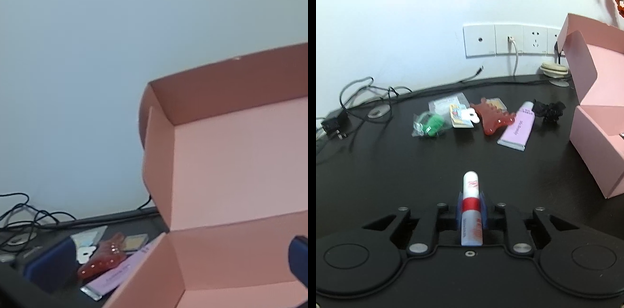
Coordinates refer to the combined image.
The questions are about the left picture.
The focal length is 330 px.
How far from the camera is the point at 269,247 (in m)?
0.231

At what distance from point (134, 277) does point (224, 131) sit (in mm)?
155

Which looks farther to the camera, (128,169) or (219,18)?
(128,169)

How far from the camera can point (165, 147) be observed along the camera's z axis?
287 mm

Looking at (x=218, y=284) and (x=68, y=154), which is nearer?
(x=218, y=284)

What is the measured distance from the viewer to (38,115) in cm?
64.0

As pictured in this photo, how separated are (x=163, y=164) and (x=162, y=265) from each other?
3.33 inches

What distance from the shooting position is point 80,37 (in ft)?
1.963

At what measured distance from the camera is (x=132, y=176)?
61.1 centimetres

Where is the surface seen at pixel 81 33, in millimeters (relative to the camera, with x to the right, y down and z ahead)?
(-144, -234, 597)

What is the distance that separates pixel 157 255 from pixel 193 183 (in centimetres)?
7.1

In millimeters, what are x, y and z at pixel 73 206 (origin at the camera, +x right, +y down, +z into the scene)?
(-165, 106, 646)

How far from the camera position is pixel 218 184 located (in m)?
0.265

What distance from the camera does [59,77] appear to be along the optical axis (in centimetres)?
61.9

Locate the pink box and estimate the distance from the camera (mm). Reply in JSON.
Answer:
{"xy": [266, 213], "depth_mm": 231}

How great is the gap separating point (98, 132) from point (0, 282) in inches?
21.66

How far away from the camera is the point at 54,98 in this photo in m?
0.627
